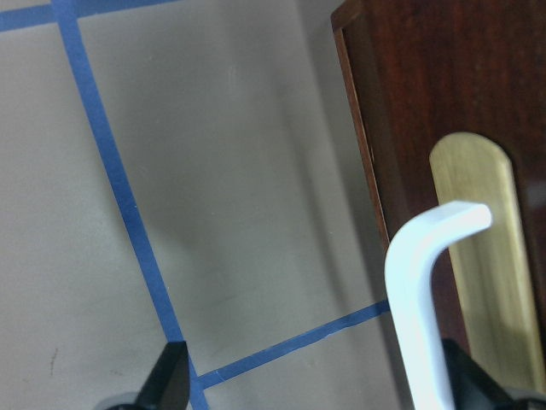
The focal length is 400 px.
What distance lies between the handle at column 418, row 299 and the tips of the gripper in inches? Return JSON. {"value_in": 2.1}
